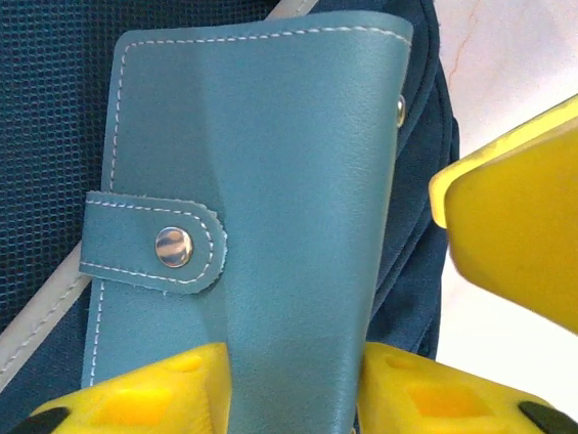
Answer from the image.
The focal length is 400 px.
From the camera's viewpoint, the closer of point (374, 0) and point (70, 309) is point (70, 309).
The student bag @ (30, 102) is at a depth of 11.1 cm.
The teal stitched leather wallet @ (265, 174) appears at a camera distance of 8.6 cm.
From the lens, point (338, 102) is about 7.9 cm away.
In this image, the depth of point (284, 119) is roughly 8.3 cm.
